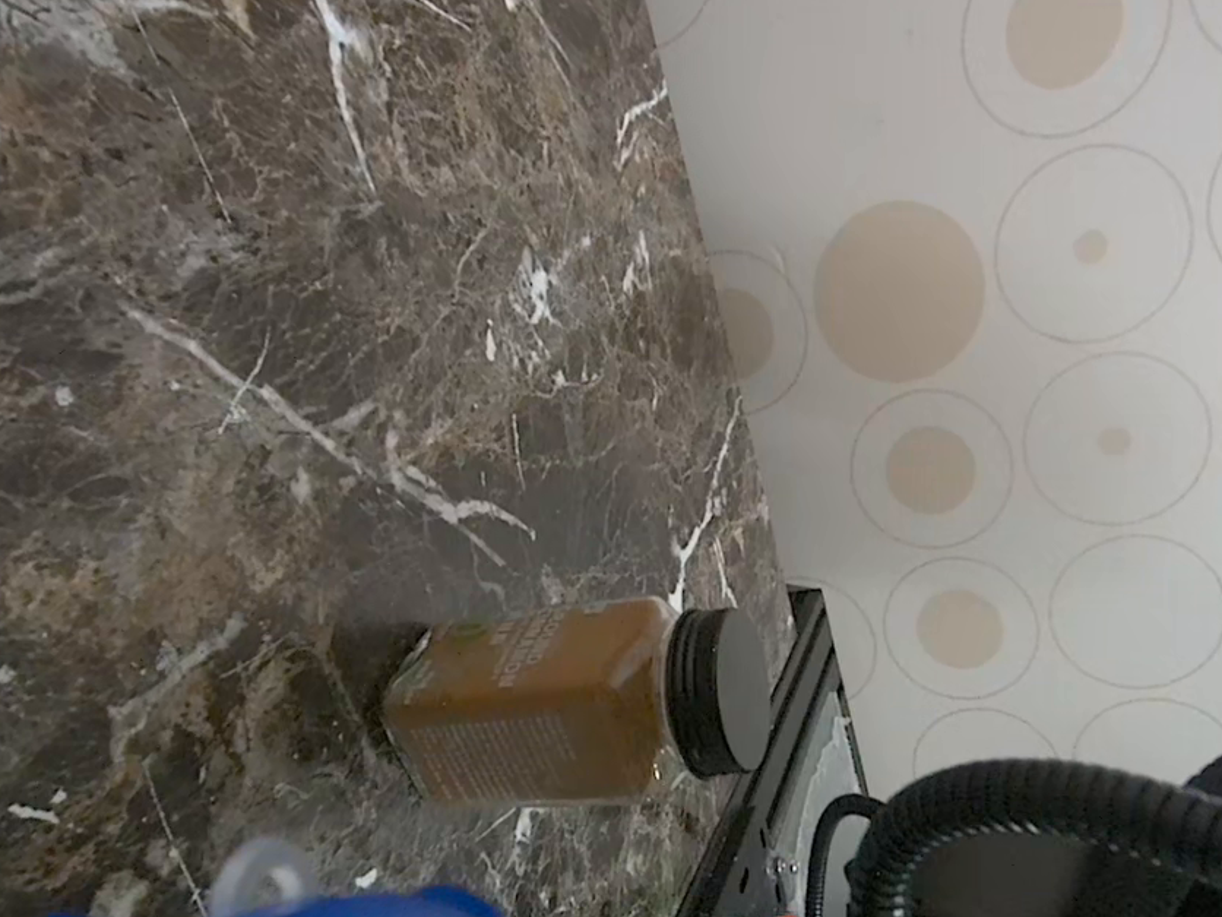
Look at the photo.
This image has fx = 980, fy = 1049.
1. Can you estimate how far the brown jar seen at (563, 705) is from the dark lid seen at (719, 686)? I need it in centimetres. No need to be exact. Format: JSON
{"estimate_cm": 4}
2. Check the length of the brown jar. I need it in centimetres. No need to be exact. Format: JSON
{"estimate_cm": 11}
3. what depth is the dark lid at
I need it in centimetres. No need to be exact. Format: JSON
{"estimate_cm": 25}
